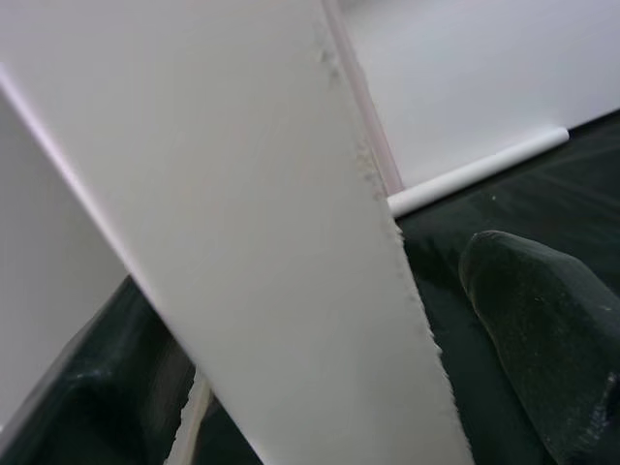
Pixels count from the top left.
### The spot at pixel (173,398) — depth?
The spot at pixel (173,398) lies at roughly 67 millimeters from the camera.

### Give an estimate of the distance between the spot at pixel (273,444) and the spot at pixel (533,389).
Straight-line distance, the spot at pixel (273,444) to the spot at pixel (533,389): 48 millimeters.

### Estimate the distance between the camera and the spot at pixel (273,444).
In this image, the depth of the spot at pixel (273,444) is roughly 70 millimeters.

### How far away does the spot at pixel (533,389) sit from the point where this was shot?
As far as I can tell, the spot at pixel (533,389) is 71 millimeters from the camera.

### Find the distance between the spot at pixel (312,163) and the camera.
Measured from the camera, the spot at pixel (312,163) is 57 millimeters away.

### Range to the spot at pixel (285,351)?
The spot at pixel (285,351) is at a depth of 63 millimeters.

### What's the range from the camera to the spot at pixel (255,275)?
The spot at pixel (255,275) lies at roughly 60 millimeters from the camera.

